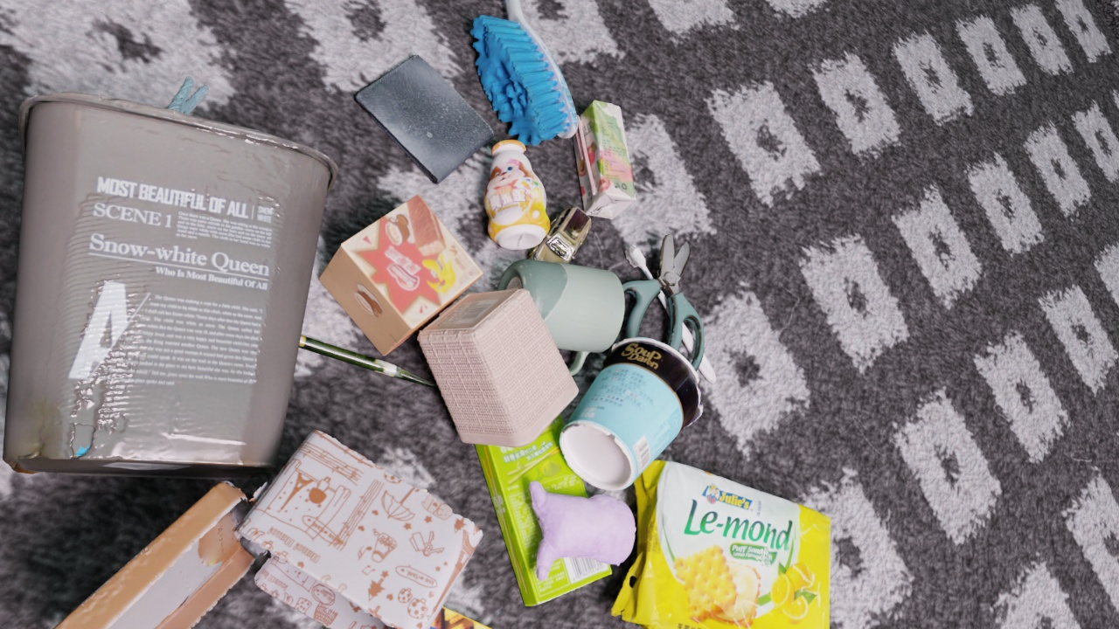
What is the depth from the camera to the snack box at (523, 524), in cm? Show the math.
Edge pixels: (520, 446), (568, 593)
Actual size across the view: about 14.1 cm
Apparent size = sqrt((568 - 520)^2 + (593 - 446)^2) = 155 px
Focal length: about 800 px
Depth = focal length * actual size / apparent size = 800 * 14.1 / 155 = 72.8 cm
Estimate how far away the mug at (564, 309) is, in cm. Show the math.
Edge pixels: (525, 259), (605, 350)
Actual size across the view: about 11.9 cm
Apparent size = sqrt((605 - 525)^2 + (350 - 259)^2) = 121 px
Depth = focal length * actual size / apparent size = 800 * 11.9 / 121 = 78.7 cm
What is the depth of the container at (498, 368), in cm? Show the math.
Edge pixels: (460, 299), (533, 441)
Actual size across the view: about 14.0 cm
Apparent size = sqrt((533 - 460)^2 + (441 - 299)^2) = 160 px
Depth = focal length * actual size / apparent size = 800 * 14.0 / 160 = 70.0 cm
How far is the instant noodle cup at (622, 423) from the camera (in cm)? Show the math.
Edge pixels: (682, 355), (570, 468)
Actual size across the view: about 15.0 cm
Apparent size = sqrt((682 - 570)^2 + (468 - 355)^2) = 159 px
Depth = focal length * actual size / apparent size = 800 * 15.0 / 159 = 75.5 cm
